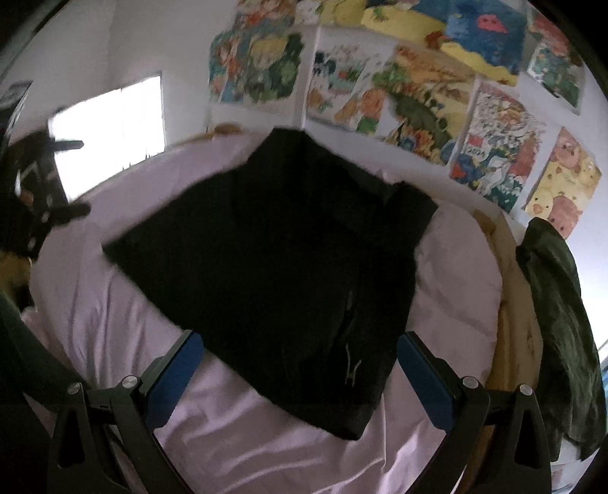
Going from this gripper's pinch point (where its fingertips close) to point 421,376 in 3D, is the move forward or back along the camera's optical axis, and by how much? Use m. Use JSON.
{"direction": "back", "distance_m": 0.050}

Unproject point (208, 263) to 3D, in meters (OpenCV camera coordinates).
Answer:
(-0.126, 0.001, 0.302)

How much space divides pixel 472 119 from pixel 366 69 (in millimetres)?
360

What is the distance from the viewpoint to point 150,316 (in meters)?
0.254

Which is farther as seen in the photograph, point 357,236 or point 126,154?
point 126,154

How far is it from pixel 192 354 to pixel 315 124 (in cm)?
84.0

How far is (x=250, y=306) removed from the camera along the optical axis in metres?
0.270

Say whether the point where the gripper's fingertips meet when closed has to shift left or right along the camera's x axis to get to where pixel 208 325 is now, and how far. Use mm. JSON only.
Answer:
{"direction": "left", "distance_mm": 106}

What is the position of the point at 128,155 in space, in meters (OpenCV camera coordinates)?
(-1.302, -0.820, 1.269)

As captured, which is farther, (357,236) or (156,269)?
(357,236)

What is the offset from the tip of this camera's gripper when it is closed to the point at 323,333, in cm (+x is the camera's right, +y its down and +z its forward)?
(2.6, 4.4, 13.4)

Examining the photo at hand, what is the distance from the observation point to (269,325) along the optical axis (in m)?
0.257

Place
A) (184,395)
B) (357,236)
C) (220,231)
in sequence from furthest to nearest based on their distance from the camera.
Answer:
(357,236) → (220,231) → (184,395)

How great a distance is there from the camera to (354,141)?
70.3 centimetres

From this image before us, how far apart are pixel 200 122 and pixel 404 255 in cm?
115.3

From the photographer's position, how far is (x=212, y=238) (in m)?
0.342

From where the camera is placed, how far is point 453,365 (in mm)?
271

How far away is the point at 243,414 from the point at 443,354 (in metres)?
0.290

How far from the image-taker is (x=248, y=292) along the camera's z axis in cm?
28.2

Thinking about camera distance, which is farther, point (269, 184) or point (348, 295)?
point (269, 184)

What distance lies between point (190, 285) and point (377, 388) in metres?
0.256

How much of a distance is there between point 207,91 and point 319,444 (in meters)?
1.288

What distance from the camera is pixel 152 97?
38.41 inches

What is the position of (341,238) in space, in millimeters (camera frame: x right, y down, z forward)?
(76, -47, 424)

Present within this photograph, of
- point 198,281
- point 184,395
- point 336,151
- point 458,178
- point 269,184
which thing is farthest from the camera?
point 336,151

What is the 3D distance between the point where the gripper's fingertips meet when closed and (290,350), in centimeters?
12.6

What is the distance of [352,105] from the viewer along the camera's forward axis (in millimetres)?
623
